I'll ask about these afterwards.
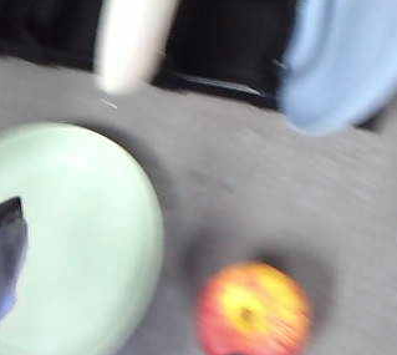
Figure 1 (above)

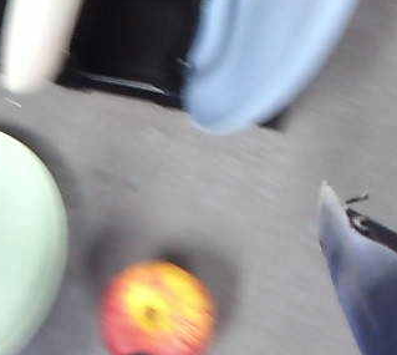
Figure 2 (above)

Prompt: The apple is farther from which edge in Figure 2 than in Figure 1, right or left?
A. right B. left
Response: A

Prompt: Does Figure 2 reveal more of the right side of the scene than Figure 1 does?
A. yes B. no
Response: A

